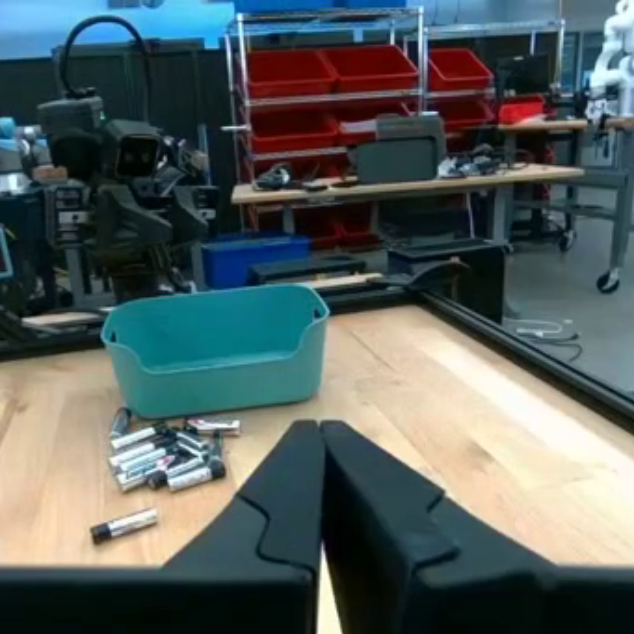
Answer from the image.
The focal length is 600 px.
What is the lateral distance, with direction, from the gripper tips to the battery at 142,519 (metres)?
Left 0.091 m

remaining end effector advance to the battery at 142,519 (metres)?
0.229 m

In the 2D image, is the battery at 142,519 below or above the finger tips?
Below

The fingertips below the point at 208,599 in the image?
No

